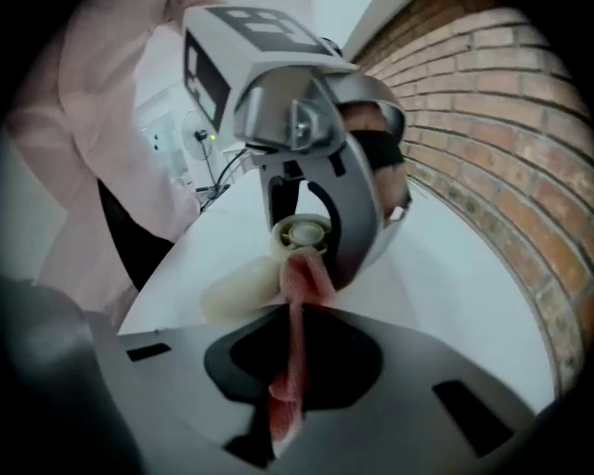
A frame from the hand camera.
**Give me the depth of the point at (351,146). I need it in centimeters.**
6.2

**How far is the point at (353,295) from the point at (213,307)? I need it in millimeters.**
138

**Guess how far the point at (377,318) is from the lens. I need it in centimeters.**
10.7

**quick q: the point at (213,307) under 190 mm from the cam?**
Yep

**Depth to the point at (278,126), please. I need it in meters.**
0.061

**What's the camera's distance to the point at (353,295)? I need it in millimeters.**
127

